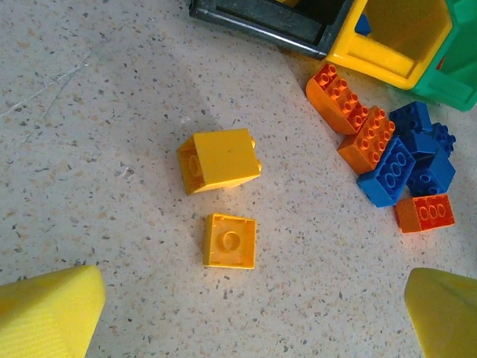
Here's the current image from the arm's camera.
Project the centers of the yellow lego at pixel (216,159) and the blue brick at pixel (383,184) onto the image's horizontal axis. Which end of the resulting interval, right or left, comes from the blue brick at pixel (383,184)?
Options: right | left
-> right
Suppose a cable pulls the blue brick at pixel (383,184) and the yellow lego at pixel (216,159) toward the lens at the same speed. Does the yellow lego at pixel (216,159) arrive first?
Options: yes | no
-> yes
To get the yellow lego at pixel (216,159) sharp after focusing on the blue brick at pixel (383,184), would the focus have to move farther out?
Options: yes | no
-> no
